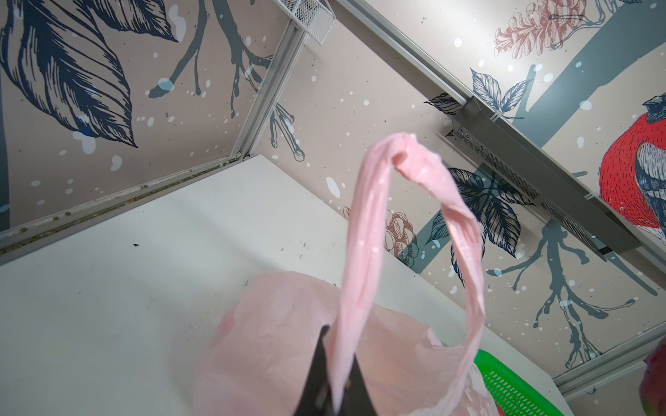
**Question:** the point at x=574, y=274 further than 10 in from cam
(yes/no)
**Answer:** yes

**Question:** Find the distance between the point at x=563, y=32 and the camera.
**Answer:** ~19.2 in

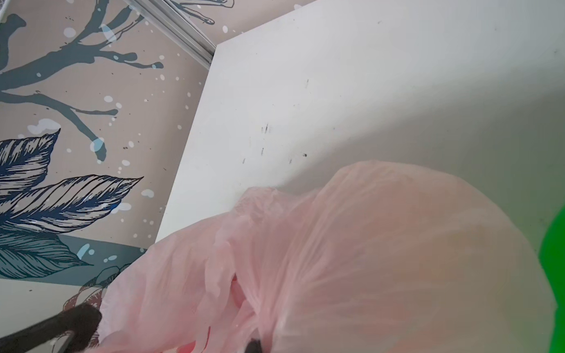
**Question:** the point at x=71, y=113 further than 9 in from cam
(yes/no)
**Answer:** yes

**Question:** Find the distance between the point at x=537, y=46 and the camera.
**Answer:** ~10.4 in

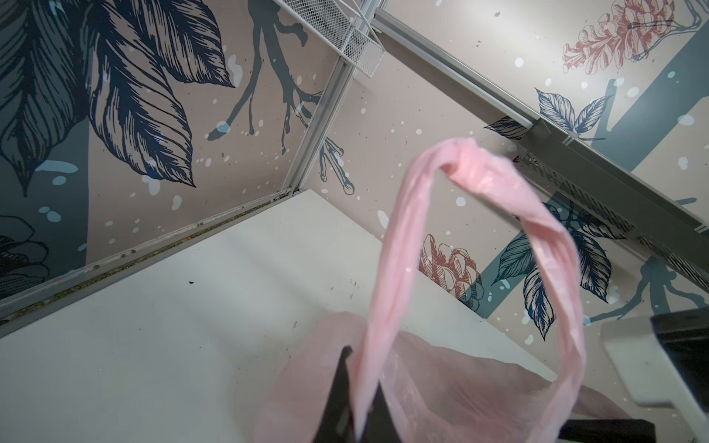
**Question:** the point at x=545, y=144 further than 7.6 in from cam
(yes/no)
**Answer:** yes

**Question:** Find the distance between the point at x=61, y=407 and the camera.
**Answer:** ~7.7 in

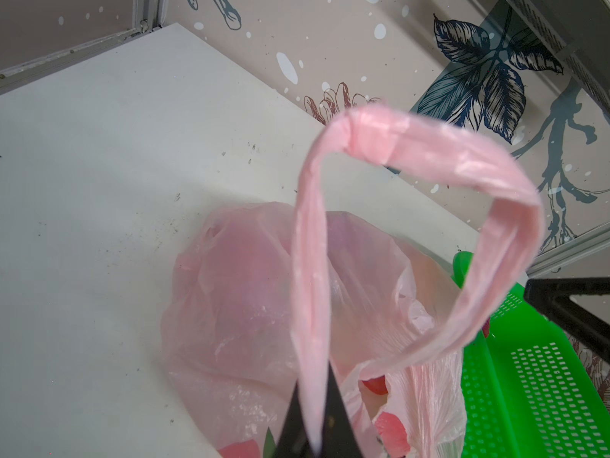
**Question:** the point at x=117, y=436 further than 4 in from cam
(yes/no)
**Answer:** yes

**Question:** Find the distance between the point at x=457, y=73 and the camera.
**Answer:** ~20.6 in

